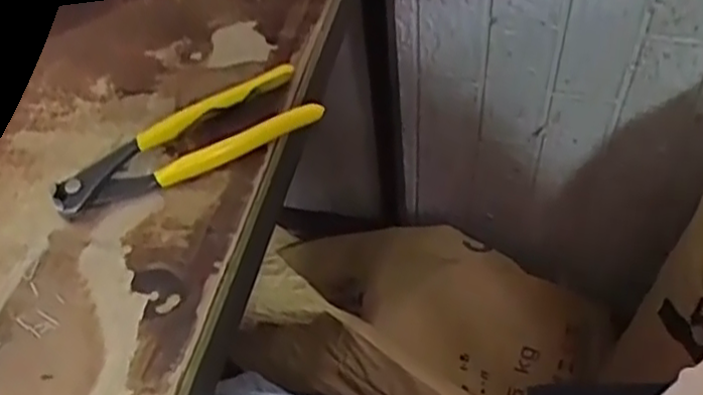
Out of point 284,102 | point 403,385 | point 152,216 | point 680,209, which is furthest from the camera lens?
point 680,209

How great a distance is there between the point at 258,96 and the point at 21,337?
0.194 m

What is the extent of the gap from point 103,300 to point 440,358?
0.627 metres

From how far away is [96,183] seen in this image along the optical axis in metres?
0.418

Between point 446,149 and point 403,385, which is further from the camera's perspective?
point 446,149

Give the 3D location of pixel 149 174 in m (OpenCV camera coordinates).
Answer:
(-0.120, -0.013, 0.424)

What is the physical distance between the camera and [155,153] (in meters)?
0.437

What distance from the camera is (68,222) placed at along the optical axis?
1.351ft

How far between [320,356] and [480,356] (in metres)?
0.280

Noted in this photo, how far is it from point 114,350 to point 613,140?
0.585 m

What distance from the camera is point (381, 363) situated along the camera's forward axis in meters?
0.740

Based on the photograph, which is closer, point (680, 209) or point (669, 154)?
point (669, 154)

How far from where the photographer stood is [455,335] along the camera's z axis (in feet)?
3.078

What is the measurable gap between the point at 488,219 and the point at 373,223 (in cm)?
16.3

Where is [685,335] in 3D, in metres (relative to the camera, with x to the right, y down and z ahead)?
(0.353, 0.145, 0.754)

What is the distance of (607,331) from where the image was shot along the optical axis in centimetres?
105.5

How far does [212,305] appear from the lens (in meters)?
0.378

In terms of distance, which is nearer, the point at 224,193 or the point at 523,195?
the point at 224,193

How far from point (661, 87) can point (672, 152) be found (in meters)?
0.072

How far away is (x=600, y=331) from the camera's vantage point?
1028 mm

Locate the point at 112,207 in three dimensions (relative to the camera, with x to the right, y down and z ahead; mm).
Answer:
(-139, 6, 415)

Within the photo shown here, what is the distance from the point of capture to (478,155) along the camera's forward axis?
87.0 cm

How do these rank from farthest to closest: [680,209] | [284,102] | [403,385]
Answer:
[680,209] → [403,385] → [284,102]
